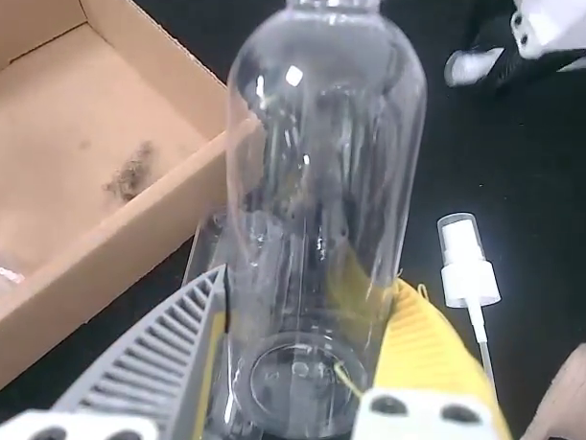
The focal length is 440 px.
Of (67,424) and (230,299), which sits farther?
(230,299)

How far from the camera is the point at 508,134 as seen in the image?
0.886 ft

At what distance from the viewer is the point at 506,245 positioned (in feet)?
0.771

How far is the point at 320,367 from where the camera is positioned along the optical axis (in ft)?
0.355

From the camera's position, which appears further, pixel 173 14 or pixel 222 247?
pixel 173 14

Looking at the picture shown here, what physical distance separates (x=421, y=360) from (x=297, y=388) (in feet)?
0.108

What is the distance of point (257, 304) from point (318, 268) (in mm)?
19

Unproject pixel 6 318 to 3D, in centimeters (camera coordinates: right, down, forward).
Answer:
(-10.6, 3.7, 16.0)

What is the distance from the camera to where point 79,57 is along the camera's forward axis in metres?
0.282

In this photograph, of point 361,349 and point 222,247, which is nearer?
point 361,349

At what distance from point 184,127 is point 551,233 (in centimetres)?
21.5

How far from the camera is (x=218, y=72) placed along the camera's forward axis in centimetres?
27.8

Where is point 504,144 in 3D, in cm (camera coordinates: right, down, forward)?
(12.8, -4.6, 26.6)

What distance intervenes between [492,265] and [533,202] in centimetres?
5.0

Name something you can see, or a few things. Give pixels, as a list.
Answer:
- clear bottle [324, 180]

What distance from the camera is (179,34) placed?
0.292 meters

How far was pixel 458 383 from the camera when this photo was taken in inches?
3.38

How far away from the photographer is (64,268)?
166 millimetres
